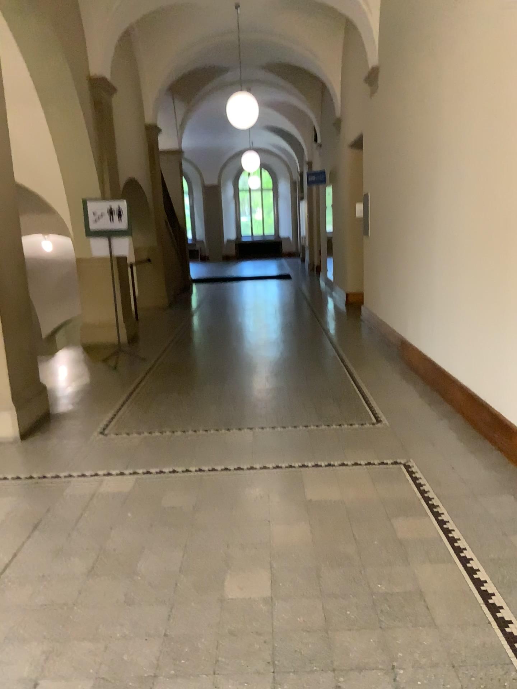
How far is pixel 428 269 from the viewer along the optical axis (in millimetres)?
4699

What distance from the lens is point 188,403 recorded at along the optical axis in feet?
15.7

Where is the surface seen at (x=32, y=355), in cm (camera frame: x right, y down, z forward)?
(-176, 14, 449)

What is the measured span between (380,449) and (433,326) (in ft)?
4.58

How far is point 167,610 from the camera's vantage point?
2248mm

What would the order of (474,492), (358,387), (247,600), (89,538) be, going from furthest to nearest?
1. (358,387)
2. (474,492)
3. (89,538)
4. (247,600)

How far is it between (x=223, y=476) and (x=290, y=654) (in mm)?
1495

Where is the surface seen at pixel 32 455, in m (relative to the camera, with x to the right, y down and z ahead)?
(-1.54, 0.81, 3.92)

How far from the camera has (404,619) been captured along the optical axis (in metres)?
2.14

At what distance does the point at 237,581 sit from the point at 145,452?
5.33ft

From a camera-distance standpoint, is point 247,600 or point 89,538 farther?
point 89,538

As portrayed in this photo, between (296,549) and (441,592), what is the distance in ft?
2.16

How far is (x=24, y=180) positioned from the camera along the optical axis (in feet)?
14.9

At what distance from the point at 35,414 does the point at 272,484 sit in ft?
6.95

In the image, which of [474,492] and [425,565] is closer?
[425,565]

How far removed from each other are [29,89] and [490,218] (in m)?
3.66

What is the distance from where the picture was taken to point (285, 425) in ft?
13.9

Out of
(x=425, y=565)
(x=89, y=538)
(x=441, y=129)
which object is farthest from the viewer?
(x=441, y=129)

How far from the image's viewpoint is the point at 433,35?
15.2 feet

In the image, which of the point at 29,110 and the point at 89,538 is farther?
the point at 29,110

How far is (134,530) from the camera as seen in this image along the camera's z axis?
2854mm

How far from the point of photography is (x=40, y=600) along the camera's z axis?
2.35 m

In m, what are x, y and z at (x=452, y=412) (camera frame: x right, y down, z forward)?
(1.47, 0.56, 4.33)
